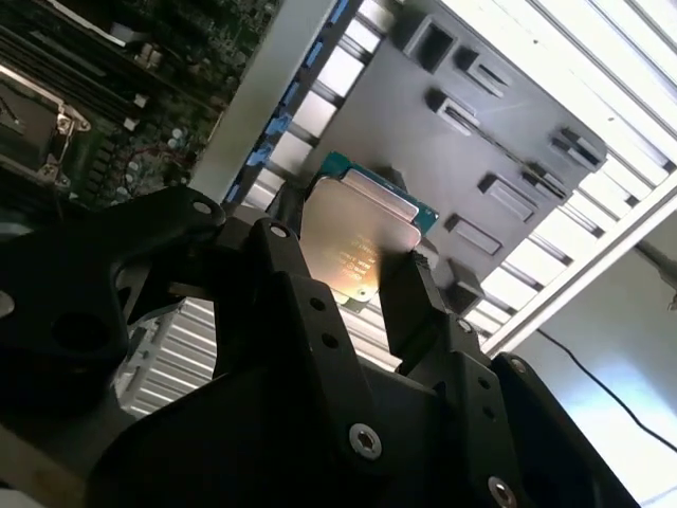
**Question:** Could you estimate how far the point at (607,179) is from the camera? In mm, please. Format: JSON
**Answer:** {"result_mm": 385}

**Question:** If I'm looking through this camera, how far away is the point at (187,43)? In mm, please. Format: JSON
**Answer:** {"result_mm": 300}

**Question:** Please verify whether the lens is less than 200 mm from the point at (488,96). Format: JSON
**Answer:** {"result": false}

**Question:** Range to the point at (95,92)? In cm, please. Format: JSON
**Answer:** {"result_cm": 31.2}

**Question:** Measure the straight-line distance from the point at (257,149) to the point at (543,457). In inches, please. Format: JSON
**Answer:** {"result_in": 7.1}

